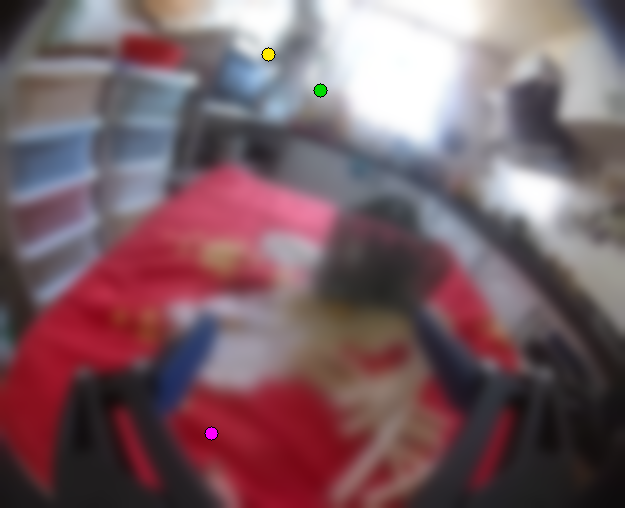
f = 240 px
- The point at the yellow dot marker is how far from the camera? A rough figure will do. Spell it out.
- one thousand one hundred twenty-six millimetres
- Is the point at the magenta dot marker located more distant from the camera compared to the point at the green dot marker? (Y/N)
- N
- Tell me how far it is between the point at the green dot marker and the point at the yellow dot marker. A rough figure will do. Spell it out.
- one thousand one hundred eight millimetres
